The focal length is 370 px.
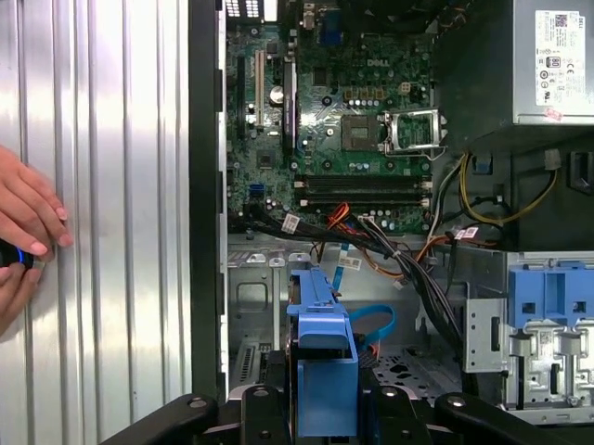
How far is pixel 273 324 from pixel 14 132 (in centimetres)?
38.2

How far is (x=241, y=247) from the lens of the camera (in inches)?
17.31

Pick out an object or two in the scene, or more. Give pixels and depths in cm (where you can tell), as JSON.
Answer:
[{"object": "cables", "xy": [418, 273]}, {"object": "worktop", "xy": [122, 185], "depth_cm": 44.0}]

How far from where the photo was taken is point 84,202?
0.438 m

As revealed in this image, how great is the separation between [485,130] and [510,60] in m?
0.060

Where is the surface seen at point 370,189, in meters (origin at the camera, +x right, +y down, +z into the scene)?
(0.088, -0.043, 0.427)

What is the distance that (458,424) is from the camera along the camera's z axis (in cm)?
10.7

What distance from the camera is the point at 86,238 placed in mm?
438

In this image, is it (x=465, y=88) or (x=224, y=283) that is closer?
(x=224, y=283)

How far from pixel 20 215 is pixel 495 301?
1.541 ft

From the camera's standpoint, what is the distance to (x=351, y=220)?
39.7 centimetres

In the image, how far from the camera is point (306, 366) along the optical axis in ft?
0.416

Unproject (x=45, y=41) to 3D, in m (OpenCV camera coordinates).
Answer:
(-0.295, -0.219, 0.430)

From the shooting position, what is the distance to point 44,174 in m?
0.432

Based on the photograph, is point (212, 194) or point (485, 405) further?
point (212, 194)

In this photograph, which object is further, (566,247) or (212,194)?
(566,247)

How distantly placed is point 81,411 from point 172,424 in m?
0.447

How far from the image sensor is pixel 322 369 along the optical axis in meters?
0.126
